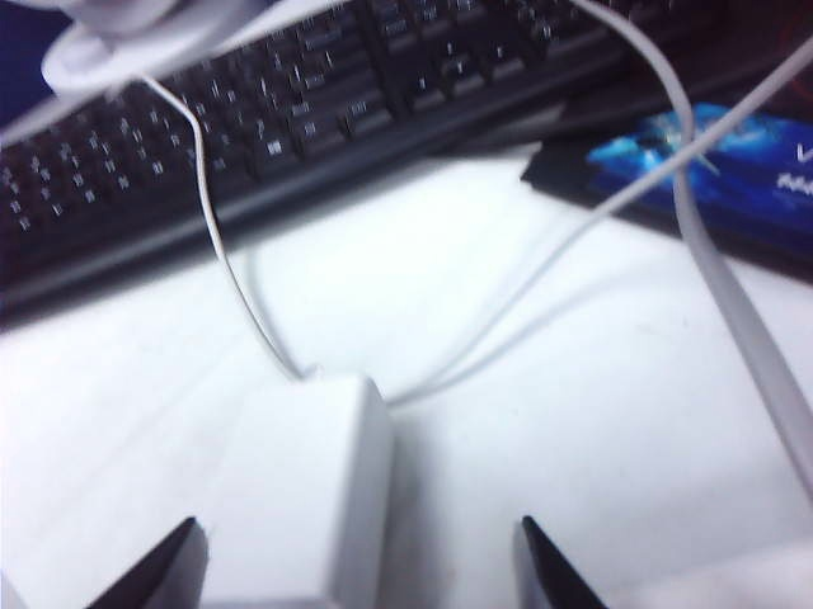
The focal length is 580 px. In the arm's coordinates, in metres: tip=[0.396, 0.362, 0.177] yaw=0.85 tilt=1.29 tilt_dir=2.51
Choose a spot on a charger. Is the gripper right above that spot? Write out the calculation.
Charger: pixel (299, 496)
Going straight down, the gripper lands: below the picture
Error right in the picture ≈ -0.034 m
Error up in the picture ≈ 0.026 m
Picture right, in the arm's axes = (cos(yaw), sin(yaw)) = (cos(0.85), sin(0.85)) = (0.660, 0.751)
Picture up, in the arm's axes = (-sin(yaw), cos(yaw)) = (-0.751, 0.660)
Move = error right × picture right + error up × picture up = -0.034 × (0.660, 0.751) + 0.026 × (-0.751, 0.660) = (-0.042, -0.008) m
Target = tip + move = (0.396, 0.362) + (-0.042, -0.008) = (0.354, 0.354) m
Distance to move = √((-0.042)² + (-0.008)²) = 0.043 m
Lined up (within 0.02 m)? 0.043 ≥ 0.02, so no
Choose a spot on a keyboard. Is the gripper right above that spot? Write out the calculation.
Keyboard: pixel (255, 114)
Going straight down, the gripper lands: below the picture
Error right in the picture ≈ -0.089 m
Error up in the picture ≈ 0.227 m
Picture right, in the arm's axes = (cos(yaw), sin(yaw)) = (cos(0.85), sin(0.85)) = (0.660, 0.751)
Picture up, in the arm's axes = (-sin(yaw), cos(yaw)) = (-0.751, 0.660)
Move = error right × picture right + error up × picture up = -0.089 × (0.660, 0.751) + 0.227 × (-0.751, 0.660) = (-0.229, 0.083) m
Target = tip + move = (0.396, 0.362) + (-0.229, 0.083) = (0.167, 0.445) m
Distance to move = √((-0.229)² + 0.083²) = 0.244 m
Lined up (within 0.02 m)? 0.244 ≥ 0.02, so no
